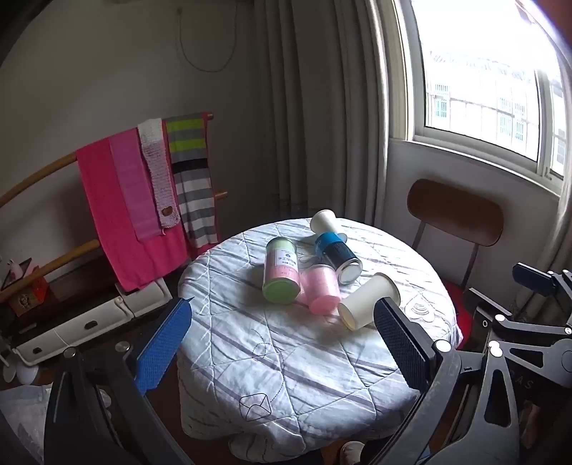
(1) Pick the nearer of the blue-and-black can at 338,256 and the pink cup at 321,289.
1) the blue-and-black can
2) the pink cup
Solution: 2) the pink cup
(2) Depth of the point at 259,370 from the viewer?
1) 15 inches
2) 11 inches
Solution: 2) 11 inches
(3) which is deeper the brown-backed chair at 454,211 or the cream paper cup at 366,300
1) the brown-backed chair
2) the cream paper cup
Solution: 1) the brown-backed chair
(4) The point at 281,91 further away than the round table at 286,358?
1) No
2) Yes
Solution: 2) Yes
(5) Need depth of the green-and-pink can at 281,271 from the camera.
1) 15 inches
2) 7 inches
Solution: 1) 15 inches
